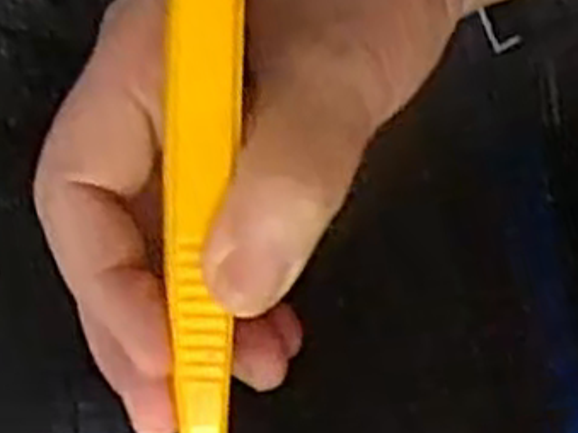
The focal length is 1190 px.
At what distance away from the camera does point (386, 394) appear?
439 millimetres

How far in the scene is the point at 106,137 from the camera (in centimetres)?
28.2

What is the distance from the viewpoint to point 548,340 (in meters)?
0.437

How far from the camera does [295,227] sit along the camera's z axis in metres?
0.262

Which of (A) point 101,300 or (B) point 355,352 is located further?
(B) point 355,352

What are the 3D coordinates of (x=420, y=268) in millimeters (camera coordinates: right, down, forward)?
(47, 19, 424)

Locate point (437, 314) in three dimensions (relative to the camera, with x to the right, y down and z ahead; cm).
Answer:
(5.4, 3.6, 43.1)

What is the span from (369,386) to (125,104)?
19.2 cm

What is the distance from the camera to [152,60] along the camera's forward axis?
0.283m

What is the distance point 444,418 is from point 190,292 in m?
0.198

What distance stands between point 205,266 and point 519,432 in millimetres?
220

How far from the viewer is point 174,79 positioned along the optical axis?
26.8cm

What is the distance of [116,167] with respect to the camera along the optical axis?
0.929 feet

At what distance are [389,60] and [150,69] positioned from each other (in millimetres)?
56

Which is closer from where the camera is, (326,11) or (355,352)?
(326,11)

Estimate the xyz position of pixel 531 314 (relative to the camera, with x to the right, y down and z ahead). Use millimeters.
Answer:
(89, 36, 434)

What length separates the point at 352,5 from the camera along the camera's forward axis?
0.278 m

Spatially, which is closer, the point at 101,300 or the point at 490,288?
the point at 101,300

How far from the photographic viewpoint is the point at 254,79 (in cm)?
26.6

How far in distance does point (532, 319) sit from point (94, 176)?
0.209m

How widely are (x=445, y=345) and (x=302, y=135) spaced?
19.1cm
